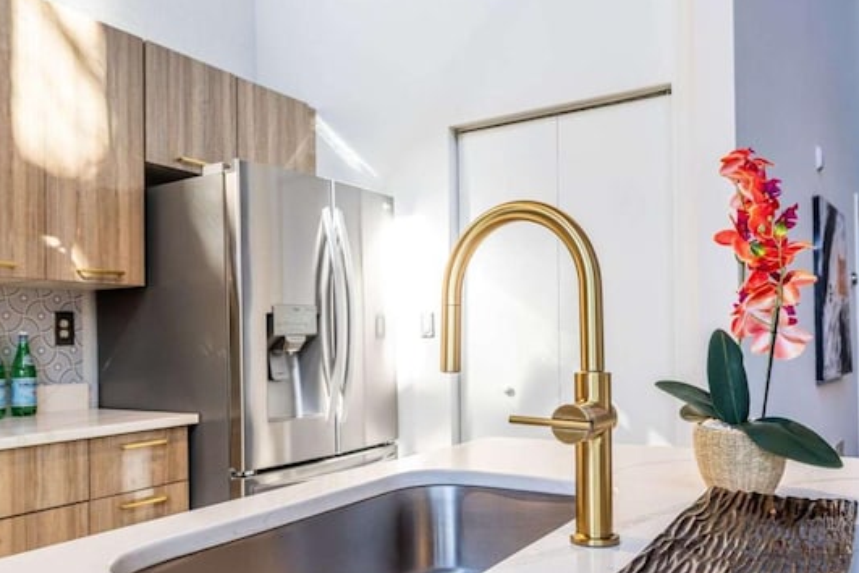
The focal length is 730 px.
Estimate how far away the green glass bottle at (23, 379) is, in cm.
250.8
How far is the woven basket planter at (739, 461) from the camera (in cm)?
100.0
